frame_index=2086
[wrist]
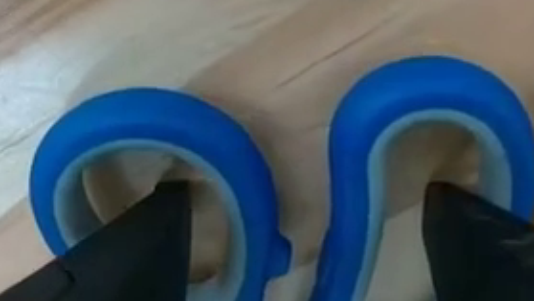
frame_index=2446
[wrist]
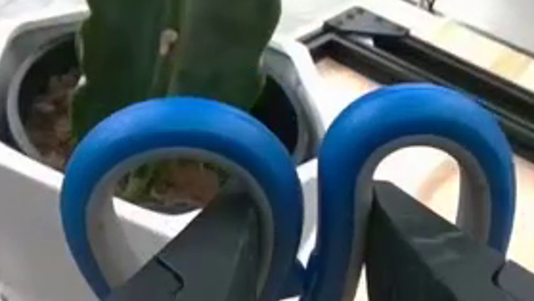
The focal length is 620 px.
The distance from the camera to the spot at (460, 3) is 292 centimetres.
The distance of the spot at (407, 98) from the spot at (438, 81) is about 46 centimetres.
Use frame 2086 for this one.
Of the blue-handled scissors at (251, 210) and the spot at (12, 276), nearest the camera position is the blue-handled scissors at (251, 210).
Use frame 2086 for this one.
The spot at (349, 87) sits 10 centimetres from the camera.
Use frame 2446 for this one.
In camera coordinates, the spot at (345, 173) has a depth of 10 centimetres.
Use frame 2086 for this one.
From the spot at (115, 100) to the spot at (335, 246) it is 4 centimetres.
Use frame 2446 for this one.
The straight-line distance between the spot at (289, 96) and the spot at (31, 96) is 10 centimetres.
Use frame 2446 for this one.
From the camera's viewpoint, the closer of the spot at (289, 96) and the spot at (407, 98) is the spot at (407, 98).
